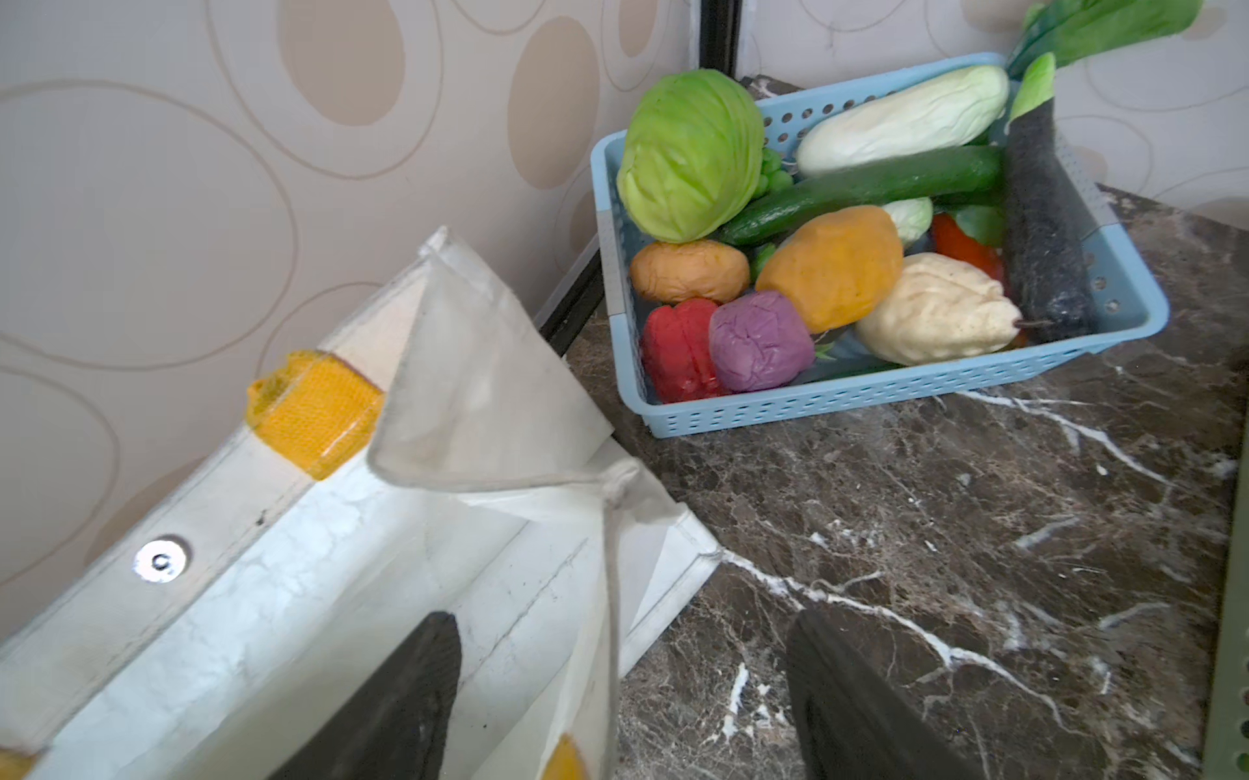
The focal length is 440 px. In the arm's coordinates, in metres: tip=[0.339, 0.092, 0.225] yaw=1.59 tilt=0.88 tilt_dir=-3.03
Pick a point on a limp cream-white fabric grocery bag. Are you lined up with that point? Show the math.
Limp cream-white fabric grocery bag: pixel (237, 634)
Spot straight below the gripper: (650, 608)
Gap right in the picture ~ -0.171 m
Gap up in the picture ~ -0.005 m
Picture right, in the arm's axes = (cos(yaw), sin(yaw)) = (cos(1.59), sin(1.59)) = (-0.019, 1.000)
Picture up, in the arm's axes = (-sin(yaw), cos(yaw)) = (-1.000, -0.019)
Move = gap right * picture right + gap up * picture up = -0.171 * (-0.019, 1.000) + (-0.005) * (-1.000, -0.019) = (0.008, -0.171) m
Goal = tip + move = (0.339, 0.092) + (0.008, -0.171) = (0.347, -0.079) m
Length of the move = sqrt(0.008**2 + (-0.171)**2) = 0.171 m
Lined up (within 0.02 m)? 0.171 >= 0.02, so no
